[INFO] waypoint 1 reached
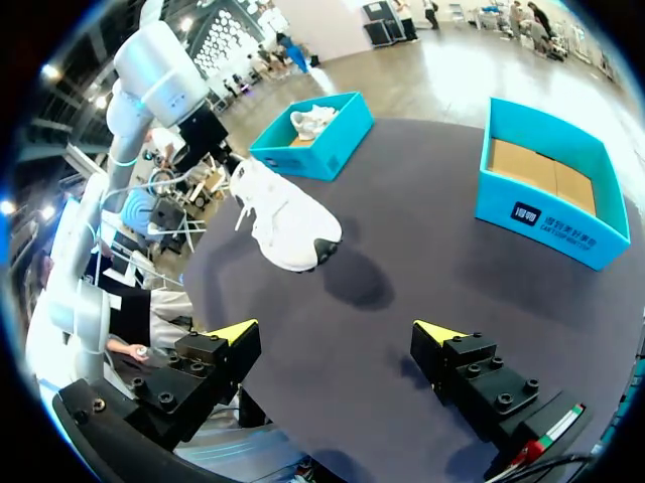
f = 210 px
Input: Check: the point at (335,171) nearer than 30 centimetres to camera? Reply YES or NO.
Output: NO
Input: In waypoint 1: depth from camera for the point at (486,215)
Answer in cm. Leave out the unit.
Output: 35.2
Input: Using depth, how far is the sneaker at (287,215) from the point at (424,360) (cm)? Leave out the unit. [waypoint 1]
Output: 21.6
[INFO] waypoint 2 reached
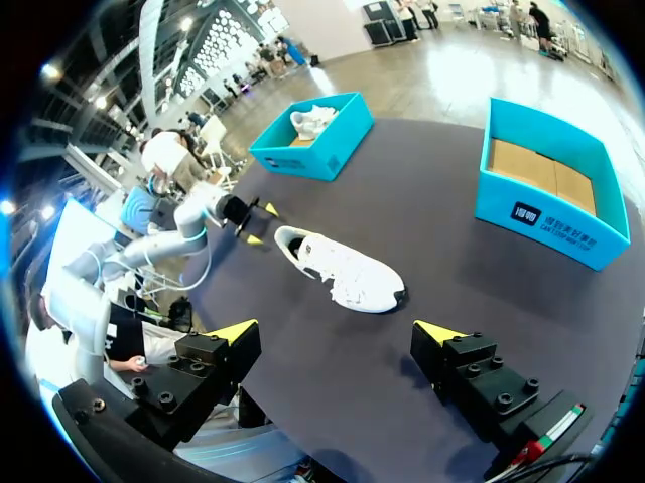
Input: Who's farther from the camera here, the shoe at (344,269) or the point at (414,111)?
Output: point at (414,111)
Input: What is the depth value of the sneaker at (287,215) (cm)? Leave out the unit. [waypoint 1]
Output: 25.4
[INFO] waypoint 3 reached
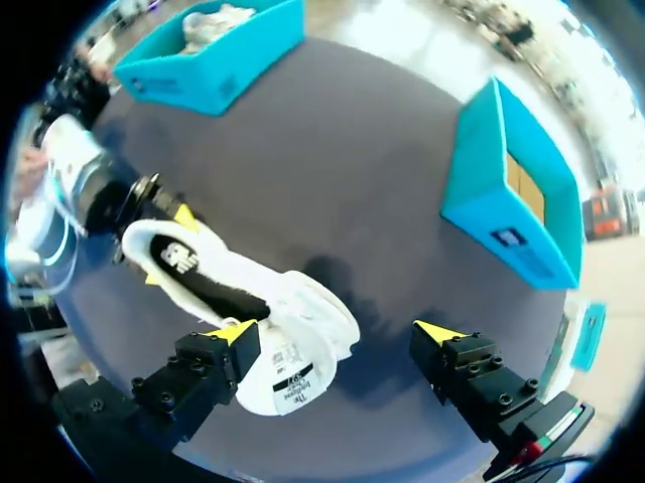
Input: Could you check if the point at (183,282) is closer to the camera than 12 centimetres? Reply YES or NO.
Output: NO
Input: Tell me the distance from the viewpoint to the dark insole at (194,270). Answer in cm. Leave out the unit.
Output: 24.4
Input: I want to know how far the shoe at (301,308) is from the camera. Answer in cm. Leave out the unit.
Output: 21.4
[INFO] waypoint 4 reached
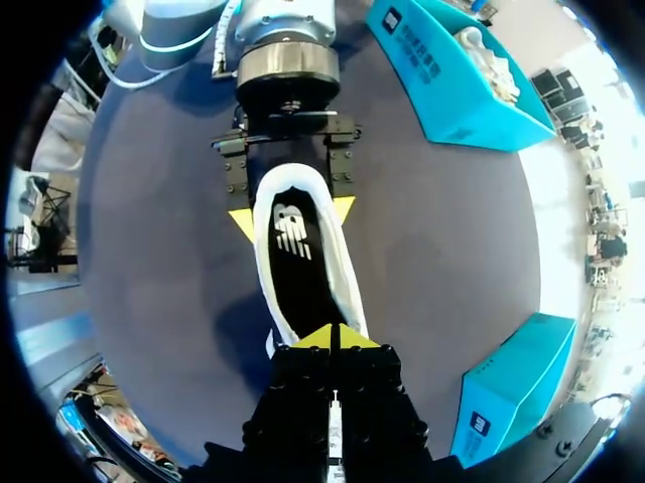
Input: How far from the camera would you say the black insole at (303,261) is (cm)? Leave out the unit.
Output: 20.3
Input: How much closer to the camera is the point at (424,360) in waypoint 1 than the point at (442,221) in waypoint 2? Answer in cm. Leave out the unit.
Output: 32.5
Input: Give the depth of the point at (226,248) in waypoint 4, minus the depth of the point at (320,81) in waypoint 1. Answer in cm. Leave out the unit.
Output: -316.6
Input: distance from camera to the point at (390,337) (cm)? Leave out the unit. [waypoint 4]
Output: 25.8
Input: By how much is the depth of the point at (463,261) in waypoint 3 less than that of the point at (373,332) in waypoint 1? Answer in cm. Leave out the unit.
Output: 7.2
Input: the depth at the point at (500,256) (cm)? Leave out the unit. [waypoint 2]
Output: 32.7
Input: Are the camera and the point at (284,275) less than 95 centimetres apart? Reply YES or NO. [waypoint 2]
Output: YES
